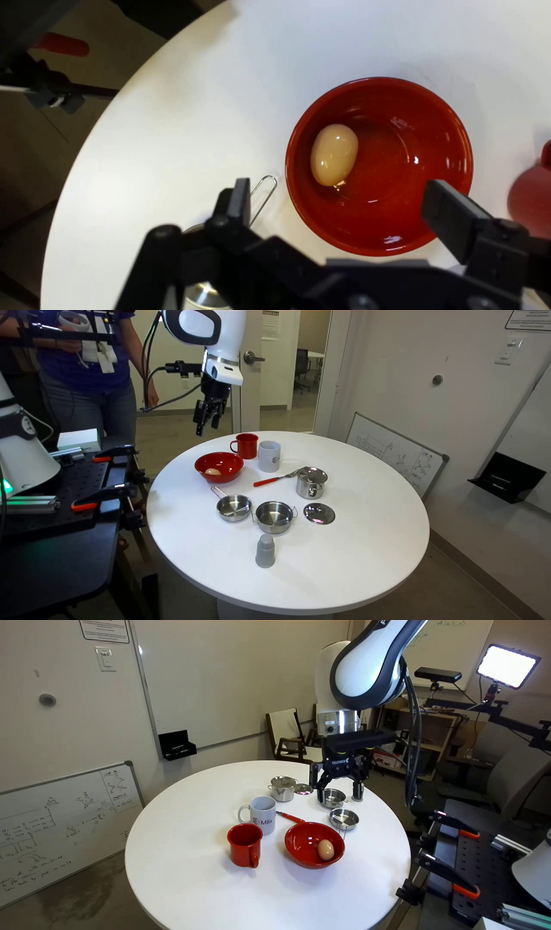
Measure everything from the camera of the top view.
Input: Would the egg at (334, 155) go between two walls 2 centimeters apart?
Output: no
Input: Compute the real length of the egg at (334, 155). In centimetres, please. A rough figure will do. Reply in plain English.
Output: Measured along its longest side, the egg at (334, 155) is about 7 centimeters.
